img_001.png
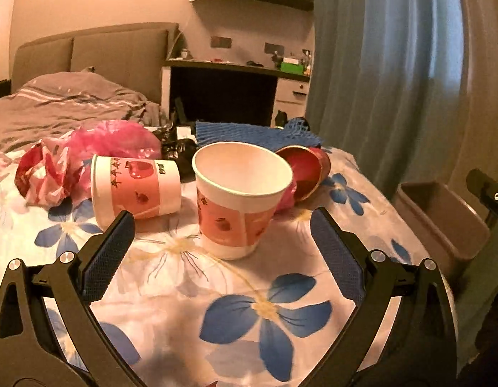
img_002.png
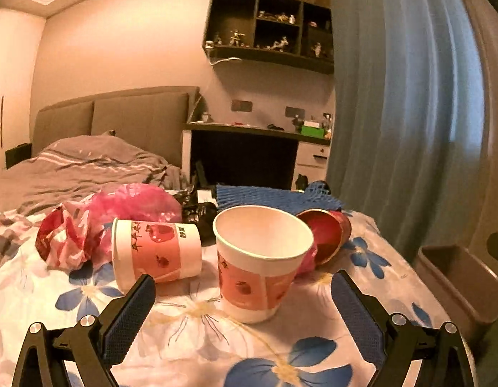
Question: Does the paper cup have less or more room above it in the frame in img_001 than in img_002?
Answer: less

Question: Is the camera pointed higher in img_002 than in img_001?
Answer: yes

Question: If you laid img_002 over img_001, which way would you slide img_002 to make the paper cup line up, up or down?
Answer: up

